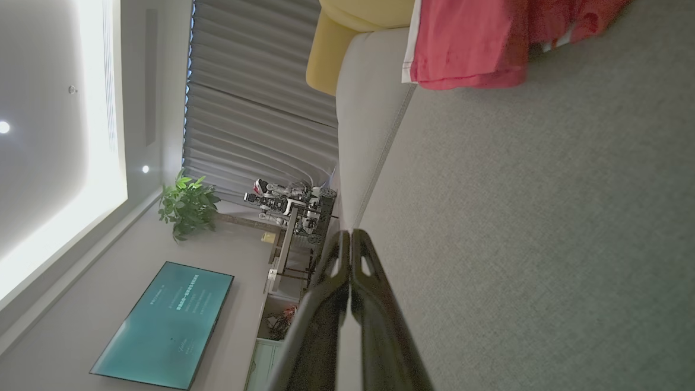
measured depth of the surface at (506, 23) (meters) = 0.16
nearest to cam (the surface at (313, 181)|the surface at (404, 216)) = surface at (404, 216)
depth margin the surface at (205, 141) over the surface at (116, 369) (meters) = 1.97
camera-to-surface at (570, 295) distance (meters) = 0.15
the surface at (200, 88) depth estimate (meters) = 3.81
